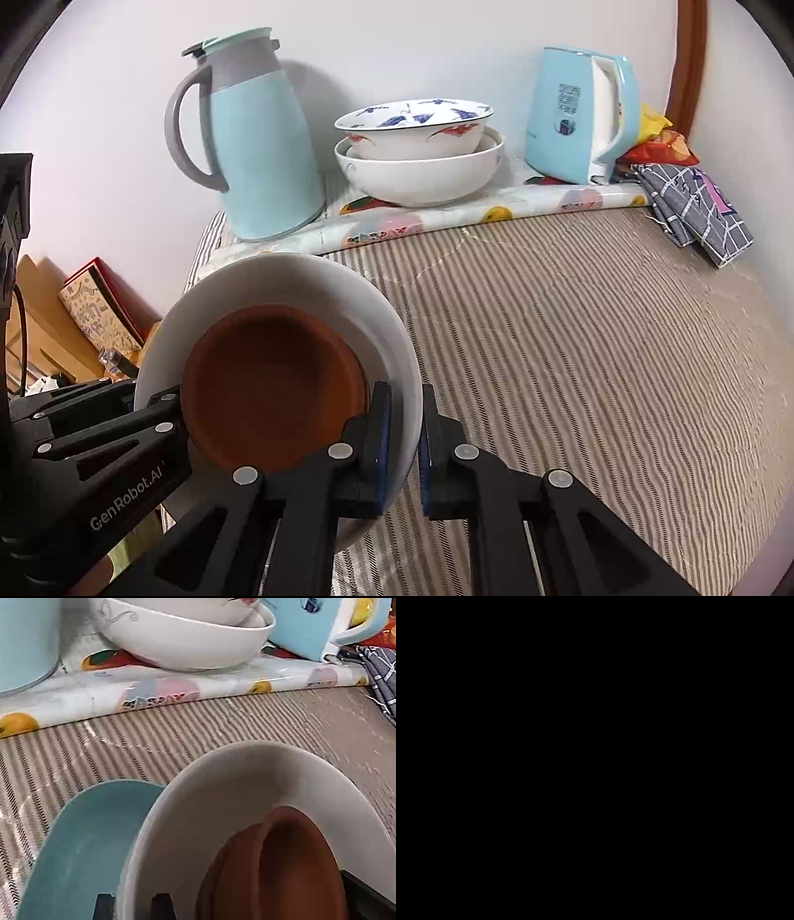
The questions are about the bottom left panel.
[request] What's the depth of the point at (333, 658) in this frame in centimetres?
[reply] Relative to the camera, the point at (333, 658) sits at a depth of 46.4 cm.
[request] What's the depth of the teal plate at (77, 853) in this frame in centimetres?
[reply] Relative to the camera, the teal plate at (77, 853) sits at a depth of 16.2 cm.
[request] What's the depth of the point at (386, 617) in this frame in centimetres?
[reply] Relative to the camera, the point at (386, 617) sits at a depth of 37.8 cm.
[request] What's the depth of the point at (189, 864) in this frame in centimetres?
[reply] Relative to the camera, the point at (189, 864) sits at a depth of 11.4 cm.
